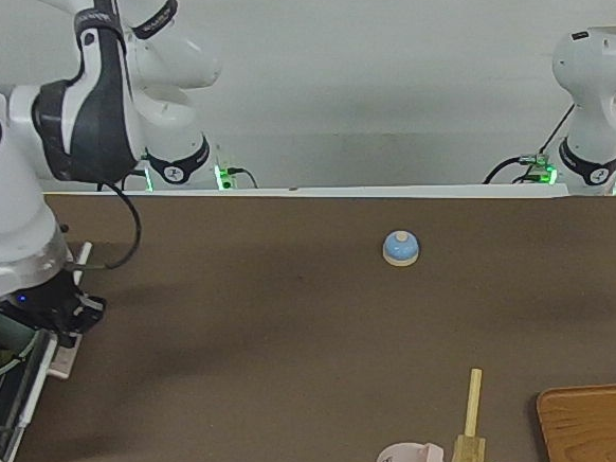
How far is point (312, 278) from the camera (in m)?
1.133
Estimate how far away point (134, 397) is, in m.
0.988
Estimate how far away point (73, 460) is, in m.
0.926
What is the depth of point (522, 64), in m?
1.725
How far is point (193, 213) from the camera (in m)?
1.212
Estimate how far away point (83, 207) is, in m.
1.212
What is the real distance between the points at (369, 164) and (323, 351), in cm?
108.5
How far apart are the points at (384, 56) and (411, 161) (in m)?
0.359
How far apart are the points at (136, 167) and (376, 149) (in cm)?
133.9
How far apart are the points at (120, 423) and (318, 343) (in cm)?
31.8
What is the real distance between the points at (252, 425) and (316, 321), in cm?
20.8
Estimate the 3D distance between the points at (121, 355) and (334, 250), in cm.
39.9
